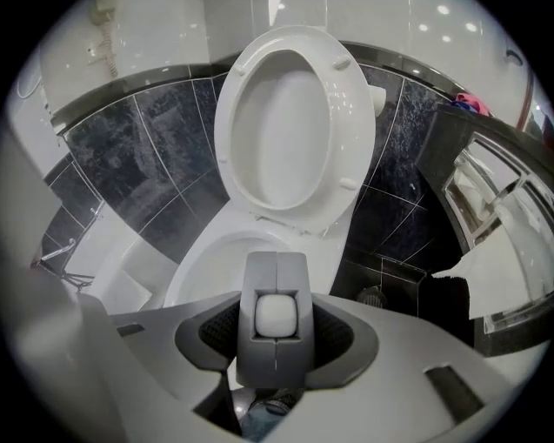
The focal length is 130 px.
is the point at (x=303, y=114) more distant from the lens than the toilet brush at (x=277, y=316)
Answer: Yes
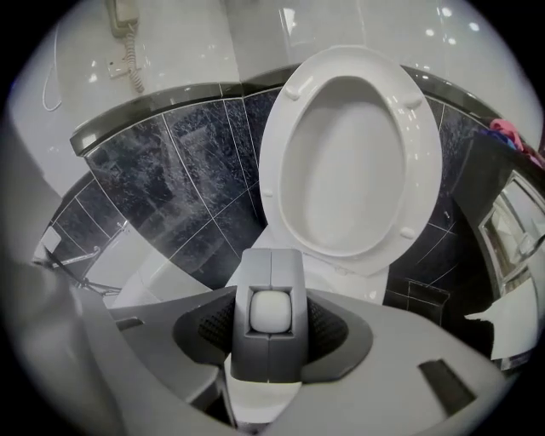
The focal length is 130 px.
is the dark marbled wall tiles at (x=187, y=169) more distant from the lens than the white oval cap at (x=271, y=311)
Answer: Yes
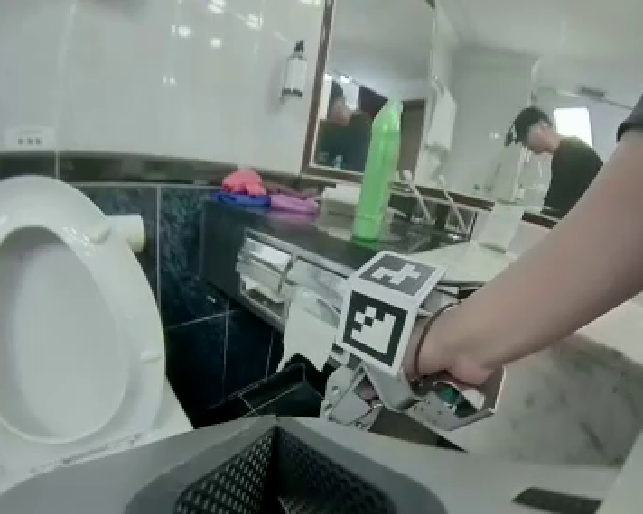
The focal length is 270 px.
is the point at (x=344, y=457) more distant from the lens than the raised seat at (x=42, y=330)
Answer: No
